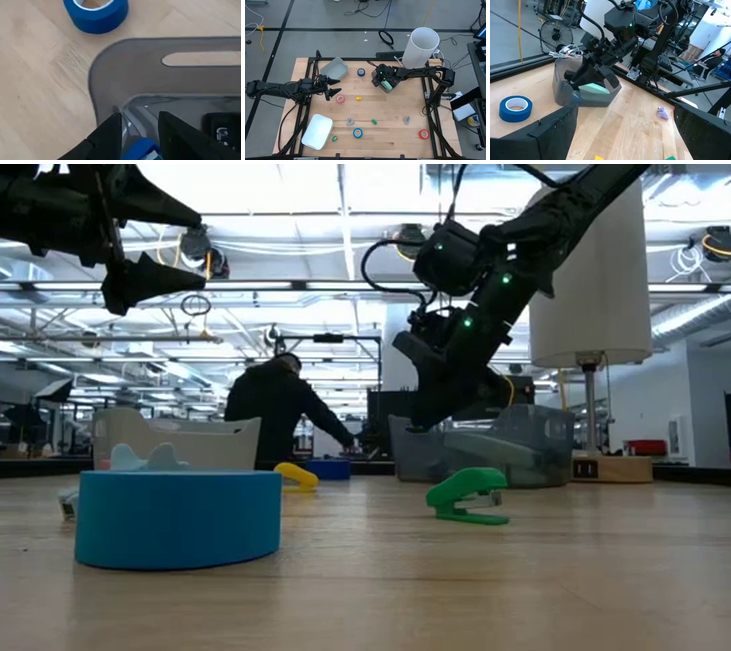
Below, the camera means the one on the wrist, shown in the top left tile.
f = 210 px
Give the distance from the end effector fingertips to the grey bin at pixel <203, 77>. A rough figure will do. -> 0.06 meters.
